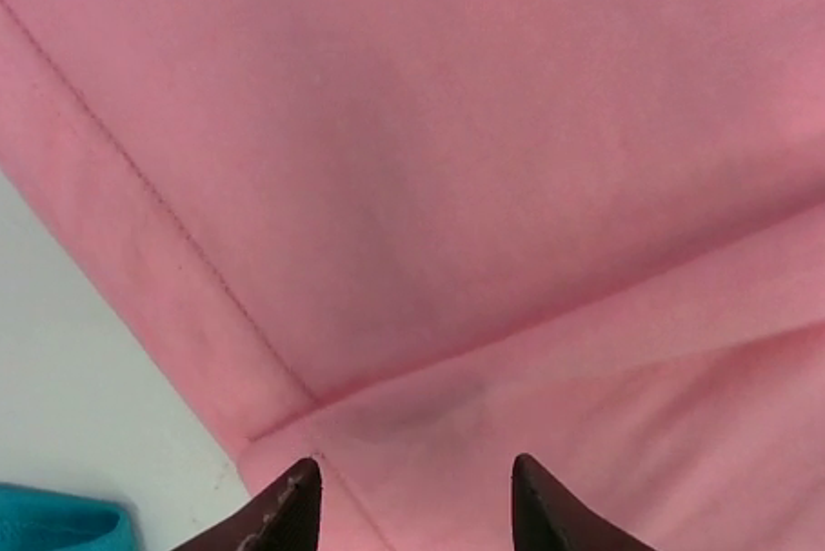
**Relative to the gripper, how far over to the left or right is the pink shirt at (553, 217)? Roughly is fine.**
3 cm right.

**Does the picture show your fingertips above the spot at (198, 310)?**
No.

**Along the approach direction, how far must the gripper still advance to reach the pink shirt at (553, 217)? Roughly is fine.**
4 cm.

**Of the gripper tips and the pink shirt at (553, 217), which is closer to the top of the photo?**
The pink shirt at (553, 217).

